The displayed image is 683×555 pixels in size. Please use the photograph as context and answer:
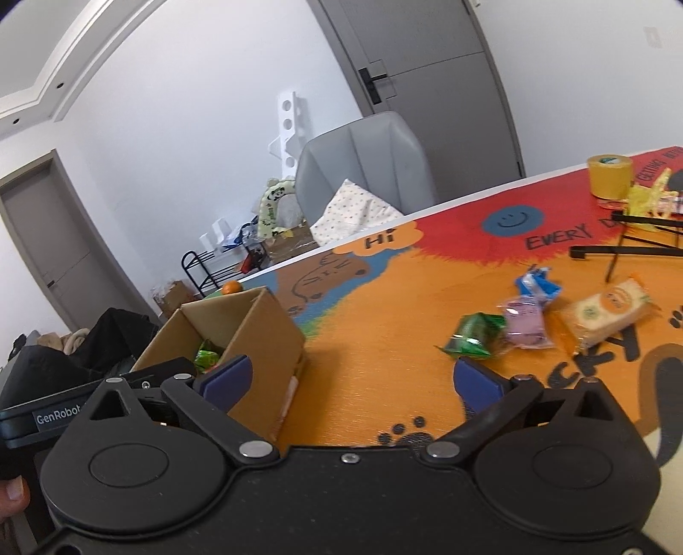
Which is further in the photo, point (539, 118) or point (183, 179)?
point (183, 179)

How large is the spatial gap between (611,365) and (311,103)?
1.946 metres

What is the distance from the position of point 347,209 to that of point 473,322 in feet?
2.803

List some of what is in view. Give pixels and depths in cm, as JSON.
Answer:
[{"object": "pink pack", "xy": [525, 327], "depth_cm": 23.5}, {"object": "orange-labelled cracker pack", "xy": [611, 312], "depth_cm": 19.9}, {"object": "box", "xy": [261, 337], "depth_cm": 28.0}, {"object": "green pack", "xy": [474, 335], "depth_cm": 24.3}, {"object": "blue pack", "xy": [536, 286], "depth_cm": 26.0}]

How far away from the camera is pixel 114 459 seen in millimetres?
43

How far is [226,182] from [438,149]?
1418mm

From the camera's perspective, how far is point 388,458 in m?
0.055

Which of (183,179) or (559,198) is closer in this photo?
(559,198)

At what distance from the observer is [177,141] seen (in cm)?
184.8

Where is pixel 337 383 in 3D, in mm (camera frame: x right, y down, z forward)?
(-13, 102, 311)

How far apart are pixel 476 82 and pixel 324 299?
1796mm

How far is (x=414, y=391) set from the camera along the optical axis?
0.867 ft

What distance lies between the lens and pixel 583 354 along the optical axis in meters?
0.209

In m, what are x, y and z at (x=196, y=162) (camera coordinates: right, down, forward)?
(-1.077, -0.828, 1.933)

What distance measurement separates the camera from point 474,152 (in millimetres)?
1775

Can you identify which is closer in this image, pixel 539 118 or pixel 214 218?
pixel 539 118

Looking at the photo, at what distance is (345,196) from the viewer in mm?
1058

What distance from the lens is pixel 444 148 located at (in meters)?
1.786
